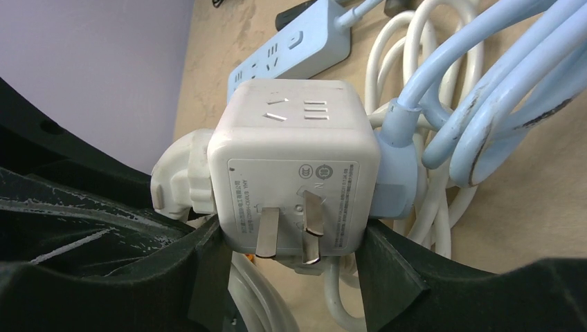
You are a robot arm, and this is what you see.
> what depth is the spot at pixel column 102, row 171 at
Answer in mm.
129 mm.
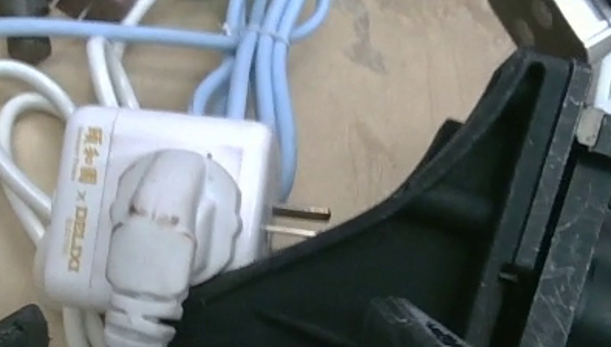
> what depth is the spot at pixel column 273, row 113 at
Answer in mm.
274 mm.
